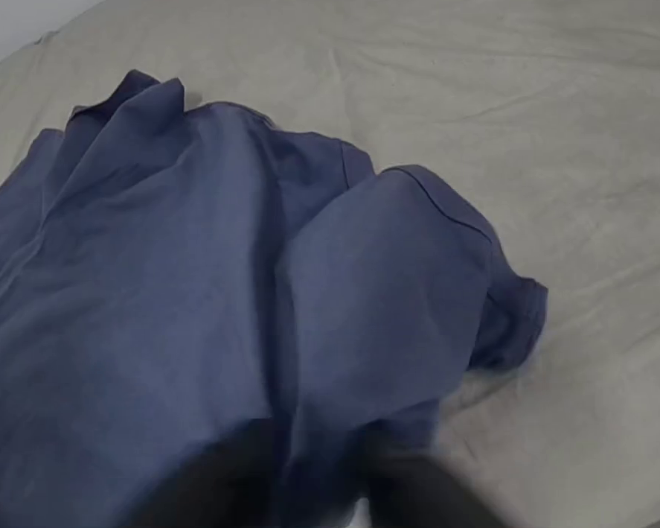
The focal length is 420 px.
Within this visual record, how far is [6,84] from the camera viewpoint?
67.7 centimetres

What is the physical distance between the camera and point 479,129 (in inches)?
9.92

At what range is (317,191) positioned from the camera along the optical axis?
0.236 m

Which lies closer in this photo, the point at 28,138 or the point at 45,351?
the point at 45,351

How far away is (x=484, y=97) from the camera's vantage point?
26.5cm

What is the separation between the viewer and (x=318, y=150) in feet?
0.840

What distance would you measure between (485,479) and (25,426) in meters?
0.250

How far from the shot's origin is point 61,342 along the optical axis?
8.84 inches

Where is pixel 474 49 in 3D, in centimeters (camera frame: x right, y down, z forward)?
(11.6, -16.8, 29.5)

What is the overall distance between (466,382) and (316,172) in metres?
0.145

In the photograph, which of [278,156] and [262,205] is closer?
[262,205]

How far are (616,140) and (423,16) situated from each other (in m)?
0.212

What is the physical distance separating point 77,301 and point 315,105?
0.721 ft

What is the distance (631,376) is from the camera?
0.155m

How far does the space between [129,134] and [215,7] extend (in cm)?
32.7

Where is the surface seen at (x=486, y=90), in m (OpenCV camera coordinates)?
(0.111, -0.120, 0.268)

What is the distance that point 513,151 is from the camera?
23.6cm

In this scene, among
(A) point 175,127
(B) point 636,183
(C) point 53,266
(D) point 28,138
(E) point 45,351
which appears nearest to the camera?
(B) point 636,183

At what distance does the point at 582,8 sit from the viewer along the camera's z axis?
28.9cm

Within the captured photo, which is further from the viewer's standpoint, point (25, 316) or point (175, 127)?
point (175, 127)

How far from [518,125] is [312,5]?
29.3 centimetres

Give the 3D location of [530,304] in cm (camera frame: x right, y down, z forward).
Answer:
(8.7, 1.8, 17.0)

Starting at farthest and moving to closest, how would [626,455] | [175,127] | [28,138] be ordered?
[28,138] > [175,127] > [626,455]
